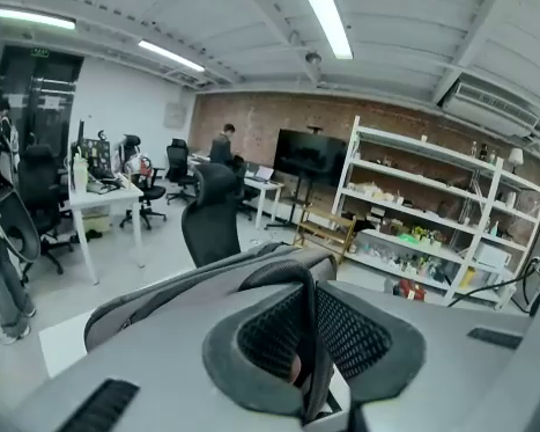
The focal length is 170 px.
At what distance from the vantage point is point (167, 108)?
13.155 feet

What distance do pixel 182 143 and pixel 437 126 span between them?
4736 mm

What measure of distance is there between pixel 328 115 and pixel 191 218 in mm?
2948

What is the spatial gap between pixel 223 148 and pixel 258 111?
4.859 feet

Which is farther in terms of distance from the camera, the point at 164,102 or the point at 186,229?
the point at 164,102

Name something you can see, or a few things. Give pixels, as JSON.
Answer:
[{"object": "backpack strap", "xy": [311, 299]}]

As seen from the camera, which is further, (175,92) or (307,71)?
(175,92)

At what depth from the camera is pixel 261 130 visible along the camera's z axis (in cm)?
343.5

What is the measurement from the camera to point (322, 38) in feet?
5.04

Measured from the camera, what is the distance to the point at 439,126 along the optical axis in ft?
5.53

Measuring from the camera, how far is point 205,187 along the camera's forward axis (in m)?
0.69

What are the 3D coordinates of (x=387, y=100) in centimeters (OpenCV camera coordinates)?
(179.3, -183.0, 198.8)

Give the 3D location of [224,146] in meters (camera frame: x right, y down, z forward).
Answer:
(-0.725, -1.052, 2.613)

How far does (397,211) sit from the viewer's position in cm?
228.9

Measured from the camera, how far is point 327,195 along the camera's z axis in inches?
115.07

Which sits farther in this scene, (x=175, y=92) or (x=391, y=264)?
(x=175, y=92)

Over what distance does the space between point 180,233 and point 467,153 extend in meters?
4.55

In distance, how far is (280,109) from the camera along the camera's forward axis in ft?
10.25
